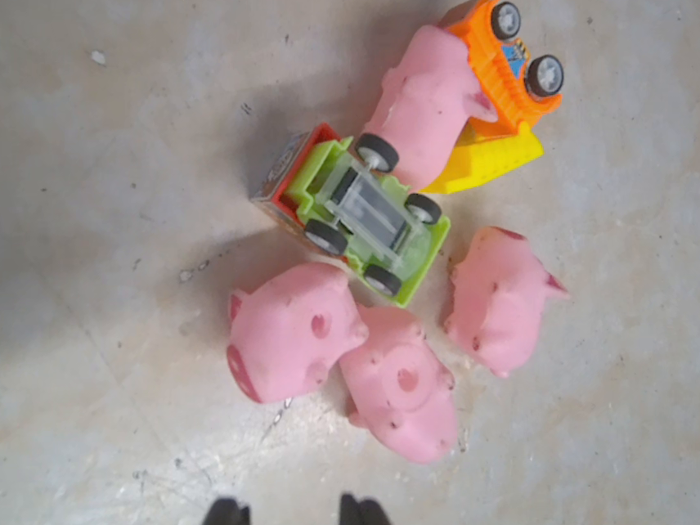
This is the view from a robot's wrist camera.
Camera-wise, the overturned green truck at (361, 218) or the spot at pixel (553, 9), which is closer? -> The overturned green truck at (361, 218) sits closer.
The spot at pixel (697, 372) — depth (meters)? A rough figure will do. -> The depth is 0.30 meters.
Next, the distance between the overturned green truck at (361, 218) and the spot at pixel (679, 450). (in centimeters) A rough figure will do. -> Straight line: 23 centimeters.
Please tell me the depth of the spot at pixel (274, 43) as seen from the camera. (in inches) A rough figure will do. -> About 7 inches from the camera.
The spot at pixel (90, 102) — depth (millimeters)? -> I'd estimate 139 millimeters.
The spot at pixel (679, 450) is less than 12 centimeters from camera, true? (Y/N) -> N.
